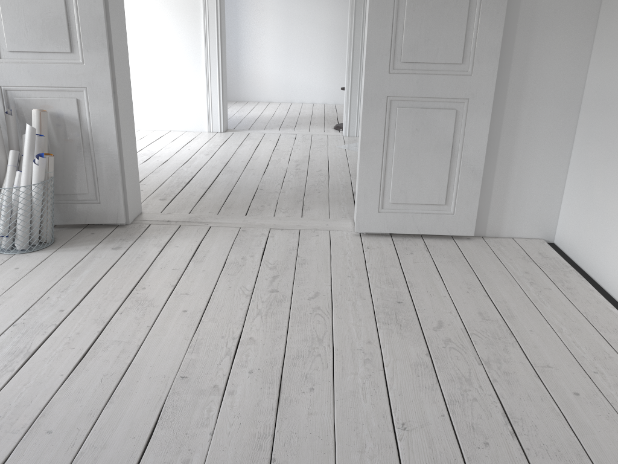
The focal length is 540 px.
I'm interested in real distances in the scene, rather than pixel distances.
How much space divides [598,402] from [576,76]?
176cm

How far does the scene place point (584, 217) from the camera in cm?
272

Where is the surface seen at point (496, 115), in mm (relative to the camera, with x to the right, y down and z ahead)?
(990, -604, 2827)

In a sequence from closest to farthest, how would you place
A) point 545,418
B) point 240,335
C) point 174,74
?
1. point 545,418
2. point 240,335
3. point 174,74

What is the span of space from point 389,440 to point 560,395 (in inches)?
24.4

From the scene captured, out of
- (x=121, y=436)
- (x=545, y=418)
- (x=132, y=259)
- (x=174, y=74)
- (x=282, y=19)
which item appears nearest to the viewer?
(x=121, y=436)

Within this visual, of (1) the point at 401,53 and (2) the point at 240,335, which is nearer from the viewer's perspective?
(2) the point at 240,335

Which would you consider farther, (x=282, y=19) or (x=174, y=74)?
(x=282, y=19)

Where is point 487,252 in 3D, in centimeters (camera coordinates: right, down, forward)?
(95, 12, 284)

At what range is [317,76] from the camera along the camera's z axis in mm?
8380

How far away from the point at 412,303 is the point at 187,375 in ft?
3.28

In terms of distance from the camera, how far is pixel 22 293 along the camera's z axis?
7.44 feet

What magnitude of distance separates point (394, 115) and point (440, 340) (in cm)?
127

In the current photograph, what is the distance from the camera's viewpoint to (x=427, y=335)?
2039 mm

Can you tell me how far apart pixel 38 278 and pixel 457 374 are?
1.84m

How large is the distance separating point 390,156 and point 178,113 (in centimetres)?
366

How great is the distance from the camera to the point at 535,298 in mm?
2348

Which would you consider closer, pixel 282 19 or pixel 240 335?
pixel 240 335

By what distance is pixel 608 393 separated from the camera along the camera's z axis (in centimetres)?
173

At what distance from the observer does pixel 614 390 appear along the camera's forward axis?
5.73ft

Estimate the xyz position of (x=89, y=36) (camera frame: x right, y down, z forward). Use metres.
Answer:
(-1.10, -0.97, 2.68)

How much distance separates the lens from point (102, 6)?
264 centimetres

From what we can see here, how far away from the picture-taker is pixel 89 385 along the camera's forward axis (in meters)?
1.70
